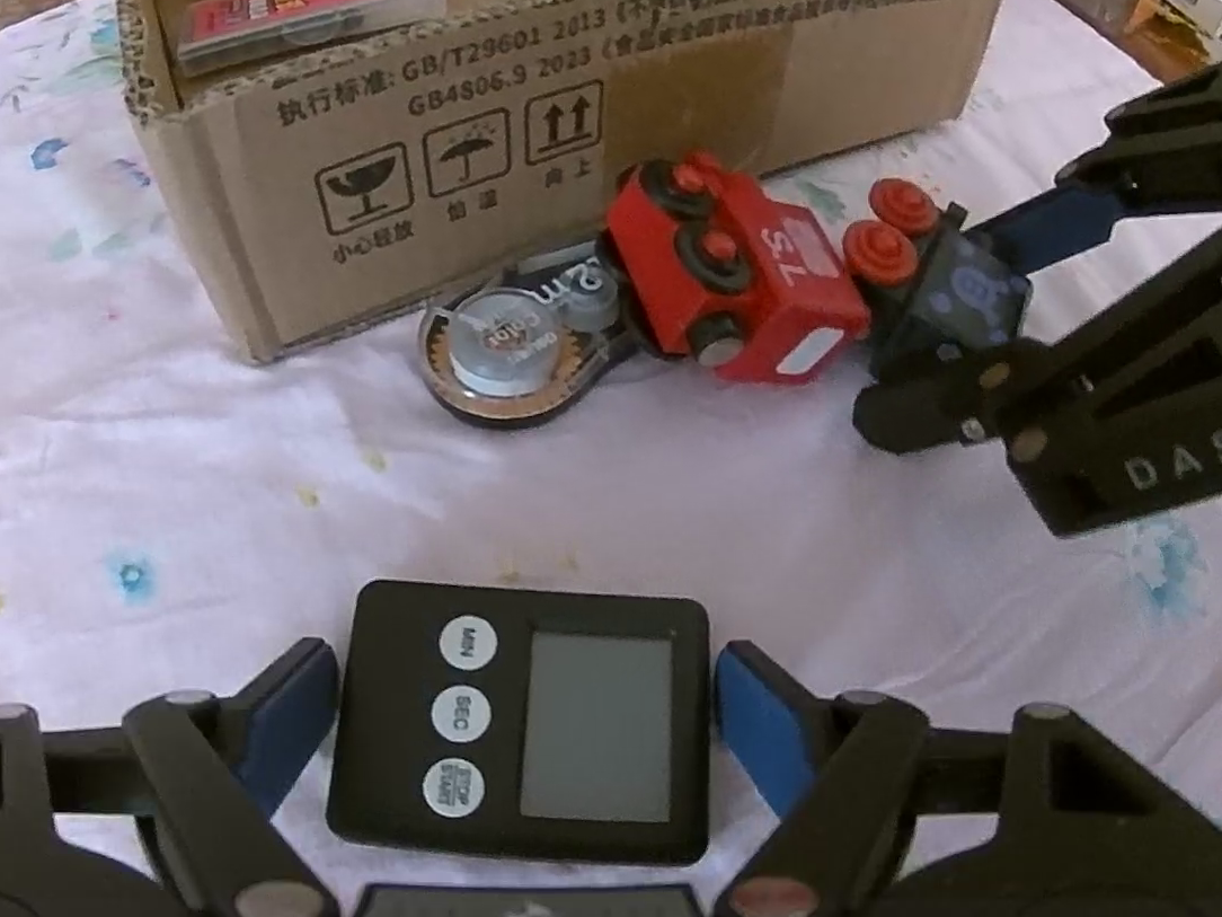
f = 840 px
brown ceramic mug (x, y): Not in view
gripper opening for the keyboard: Not visible
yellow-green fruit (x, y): Yellow-green fruit not found
